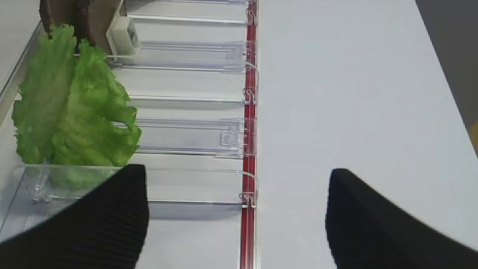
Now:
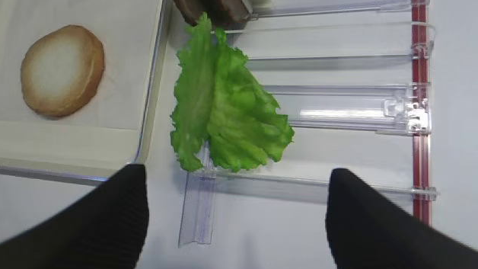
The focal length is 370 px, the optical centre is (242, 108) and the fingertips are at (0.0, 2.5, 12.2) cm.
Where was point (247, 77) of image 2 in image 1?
[104, 70]
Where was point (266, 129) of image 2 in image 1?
[115, 127]
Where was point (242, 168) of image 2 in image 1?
[82, 187]
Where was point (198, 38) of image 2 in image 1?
[61, 41]
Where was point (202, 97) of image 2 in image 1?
[53, 102]
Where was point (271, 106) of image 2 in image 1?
[122, 100]
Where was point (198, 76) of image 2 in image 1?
[52, 78]
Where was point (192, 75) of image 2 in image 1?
[46, 74]
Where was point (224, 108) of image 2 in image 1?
[75, 110]
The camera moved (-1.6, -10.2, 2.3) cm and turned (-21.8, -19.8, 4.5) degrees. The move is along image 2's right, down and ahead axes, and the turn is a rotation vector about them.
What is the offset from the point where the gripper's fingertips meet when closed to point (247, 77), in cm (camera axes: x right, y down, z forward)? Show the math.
Same point in image 1: (104, 70)
Lens distortion: small
Without the rotation = (104, 70) rotated by (21.8, 19.8, -4.5) degrees = (223, -72)
Shift in y = -72 - 77 = -149 px
Pixels from centre = -72 - 108 = -180 px
Depth = (focal length * move down - pixels from centre * move ahead) / shift = (370 * (-10.2) - (-180) * 2.3) / (-149) = (-3774 - (-414)) / (-149) = -3360 / (-149) = 22.6 cm
Right of the camera = (x - centre x) * depth / focal length = (247 - 242) * 22.6 / 370 = 0.3 cm
Down from the camera = (y - centre y) * depth / focal length = (77 - 108) * 22.6 / 370 = -1.9 cm
Offset = (right, down, depth) - fingertips = (0.3, -1.9, 22.6) - (0.0, 2.5, 12.2) = (0.3, -4.4, 10.4) cm
Between the fingers? no
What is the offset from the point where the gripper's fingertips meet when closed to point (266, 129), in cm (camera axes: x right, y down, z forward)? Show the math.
Same point in image 1: (115, 127)
Lens distortion: small
Without the rotation = (115, 127) rotated by (21.8, 19.8, -4.5) degrees = (242, -12)
Shift in y = -12 - 129 = -141 px
Pixels from centre = -12 - 108 = -120 px
Depth = (focal length * move down - pixels from centre * move ahead) / shift = (370 * (-10.2) - (-120) * 2.3) / (-141) = (-3774 - (-276)) / (-141) = -3498 / (-141) = 24.8 cm
Right of the camera = (x - centre x) * depth / focal length = (266 - 242) * 24.8 / 370 = 1.6 cm
Down from the camera = (y - centre y) * depth / focal length = (129 - 108) * 24.8 / 370 = 1.4 cm
Offset = (right, down, depth) - fingertips = (1.6, 1.4, 24.8) - (0.0, 2.5, 12.2) = (1.6, -1.1, 12.6) cm
Between the fingers? no
